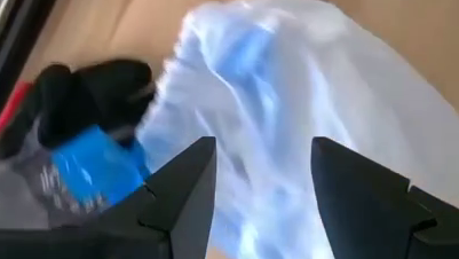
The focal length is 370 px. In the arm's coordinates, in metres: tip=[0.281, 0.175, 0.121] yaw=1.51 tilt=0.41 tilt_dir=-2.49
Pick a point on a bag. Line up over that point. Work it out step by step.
Bag: pixel (279, 78)
Where the gripper would land: (284, 129)
Offset right in the image ~ -0.001 m
Offset up in the image ~ 0.022 m
Image right, in the arm's axes = (cos(yaw), sin(yaw)) = (cos(1.51), sin(1.51)) = (0.061, 0.998)
Image up, in the arm's axes = (-sin(yaw), cos(yaw)) = (-0.998, 0.061)
Move = offset right * image right + offset up * image up = -0.001 * (0.061, 0.998) + 0.022 * (-0.998, 0.061) = (-0.022, 0.000) m
Goal = tip + move = (0.281, 0.175) + (-0.022, 0.000) = (0.259, 0.175) m
Length of the move = sqrt((-0.022)**2 + 0.000**2) = 0.022 m
Already lined up (within 0.02 m)? 0.022 >= 0.02, so no
